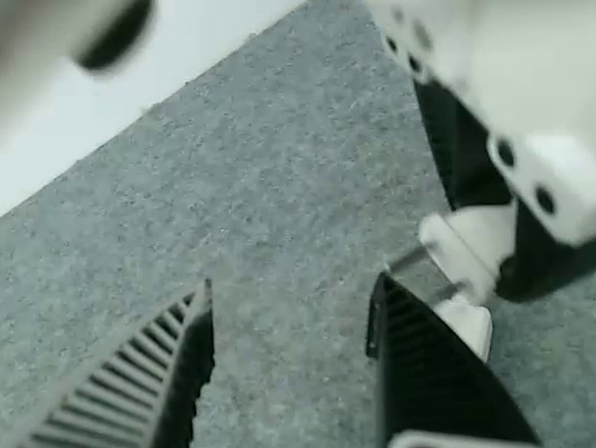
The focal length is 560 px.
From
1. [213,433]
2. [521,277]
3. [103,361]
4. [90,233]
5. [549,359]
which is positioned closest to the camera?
[103,361]

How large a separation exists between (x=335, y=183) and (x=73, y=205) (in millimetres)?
230

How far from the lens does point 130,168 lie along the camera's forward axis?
46.8cm

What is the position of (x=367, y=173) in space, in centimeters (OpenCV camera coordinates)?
(4.6, -3.3, 37.2)

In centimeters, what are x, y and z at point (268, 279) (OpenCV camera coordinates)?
(-1.8, 3.4, 34.5)

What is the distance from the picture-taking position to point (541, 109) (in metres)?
0.08

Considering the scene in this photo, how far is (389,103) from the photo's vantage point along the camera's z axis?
1.338 feet

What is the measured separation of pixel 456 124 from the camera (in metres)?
0.14

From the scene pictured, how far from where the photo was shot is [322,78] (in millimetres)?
454

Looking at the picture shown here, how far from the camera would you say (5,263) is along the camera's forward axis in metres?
0.44

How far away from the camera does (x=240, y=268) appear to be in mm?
358

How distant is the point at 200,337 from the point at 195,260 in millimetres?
268

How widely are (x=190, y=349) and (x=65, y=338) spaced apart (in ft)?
1.00

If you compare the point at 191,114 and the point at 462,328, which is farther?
the point at 191,114

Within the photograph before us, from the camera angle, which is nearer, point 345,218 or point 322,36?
point 345,218

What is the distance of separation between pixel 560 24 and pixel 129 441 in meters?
0.08

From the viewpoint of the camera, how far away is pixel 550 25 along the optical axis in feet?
0.24

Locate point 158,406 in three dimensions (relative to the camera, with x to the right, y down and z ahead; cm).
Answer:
(-2.2, 2.8, 8.8)

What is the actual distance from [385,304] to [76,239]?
1.209ft

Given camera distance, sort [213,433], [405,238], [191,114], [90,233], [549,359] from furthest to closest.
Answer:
1. [191,114]
2. [90,233]
3. [405,238]
4. [213,433]
5. [549,359]

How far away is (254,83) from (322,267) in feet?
0.71

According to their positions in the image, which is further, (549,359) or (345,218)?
(345,218)

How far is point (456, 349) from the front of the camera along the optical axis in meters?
0.10
